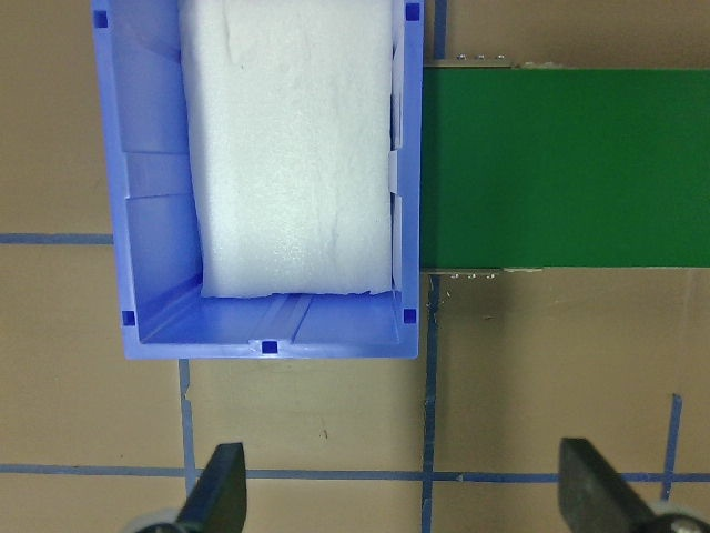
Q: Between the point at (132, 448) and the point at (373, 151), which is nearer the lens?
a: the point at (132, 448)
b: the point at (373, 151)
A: b
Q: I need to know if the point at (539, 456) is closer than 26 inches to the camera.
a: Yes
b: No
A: a
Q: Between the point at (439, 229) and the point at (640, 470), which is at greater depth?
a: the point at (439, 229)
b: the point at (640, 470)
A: b
